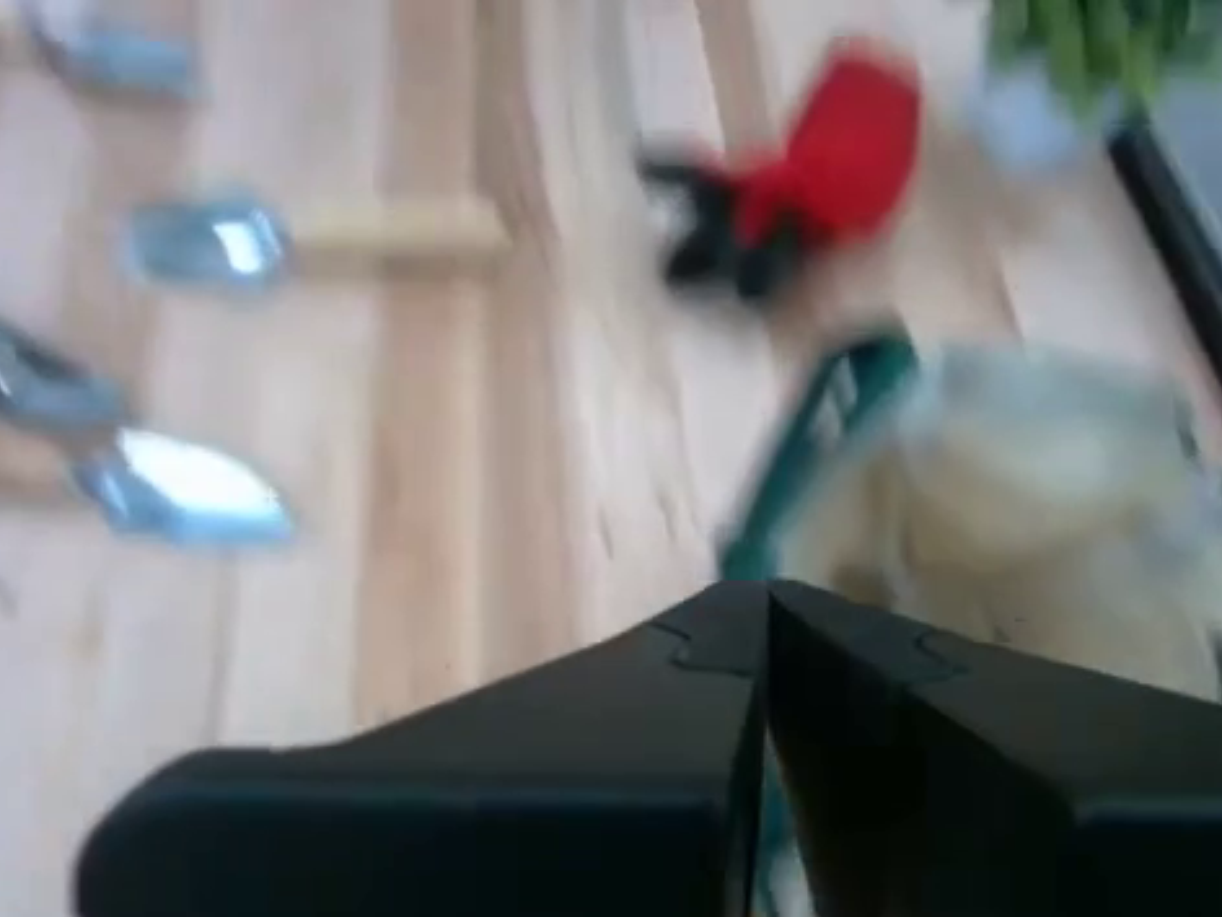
the way the wooden handle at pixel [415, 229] has to move sideways to be horizontally centred in the shot: right.
The way the wooden handle must go, vertically in the frame, to land at the silver trowel blade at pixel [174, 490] is down.
To place the silver trowel blade at the wooden handle, the robot would have to move it horizontally to the right in the image.
